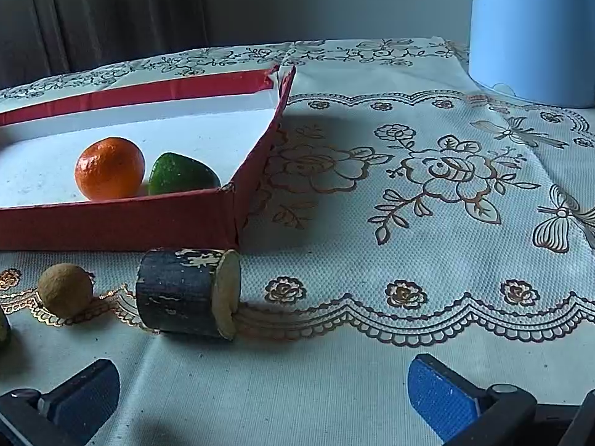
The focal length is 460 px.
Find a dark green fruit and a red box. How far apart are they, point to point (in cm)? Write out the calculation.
Dark green fruit: at (174, 172), depth ≈ 24.3 cm
Red box: at (13, 156), depth ≈ 38.0 cm
Offset across the image ≈ 19.2 cm
Depth offset = 38.0 - 24.3 = 13.7 cm
Straight-line distance = sqrt(offset across the image^2 + depth offset^2) = sqrt(19.2^2 + 13.7^2) = 23.6 cm
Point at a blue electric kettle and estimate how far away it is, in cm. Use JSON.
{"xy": [544, 36], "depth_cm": 32.3}
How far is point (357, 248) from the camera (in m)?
0.219
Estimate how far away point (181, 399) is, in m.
0.161
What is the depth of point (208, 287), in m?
0.165
